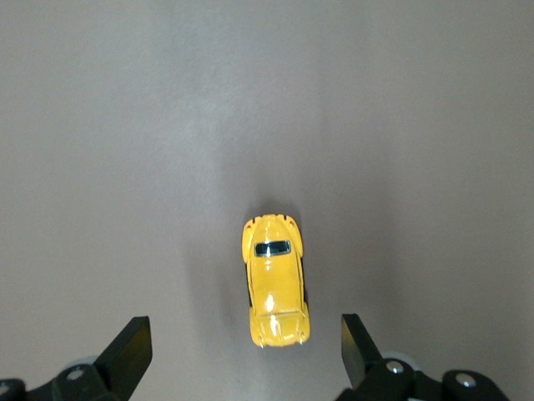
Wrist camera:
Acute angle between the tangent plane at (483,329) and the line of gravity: 90 degrees
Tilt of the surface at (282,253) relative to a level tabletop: 24 degrees
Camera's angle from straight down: 6 degrees
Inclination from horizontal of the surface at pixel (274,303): 8 degrees
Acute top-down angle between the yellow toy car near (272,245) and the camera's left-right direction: 85 degrees
